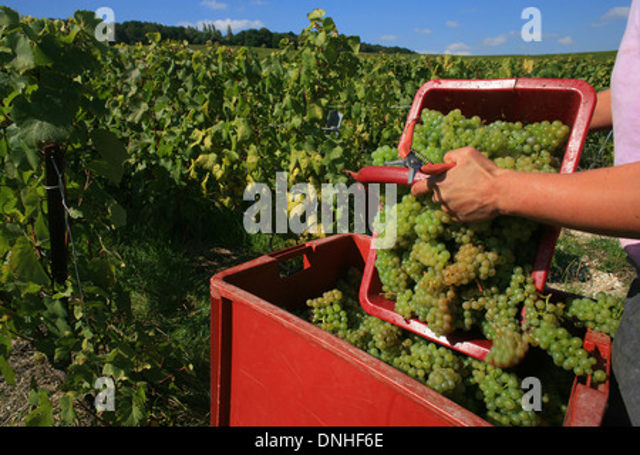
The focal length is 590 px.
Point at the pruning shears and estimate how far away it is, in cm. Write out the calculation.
Pixel: (403, 164)
Edge pixels: (356, 179), (454, 164)
Span in the image = √((454 - 356)² + (179 - 164)²) = 99 px
Real span ≈ 10.3 cm
Distance = focal length · real span / span in the image = 590 · 10.3 / 99 = 61.4 cm
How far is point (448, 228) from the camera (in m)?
0.610
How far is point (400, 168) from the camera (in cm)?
61.8
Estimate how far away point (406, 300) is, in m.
0.652
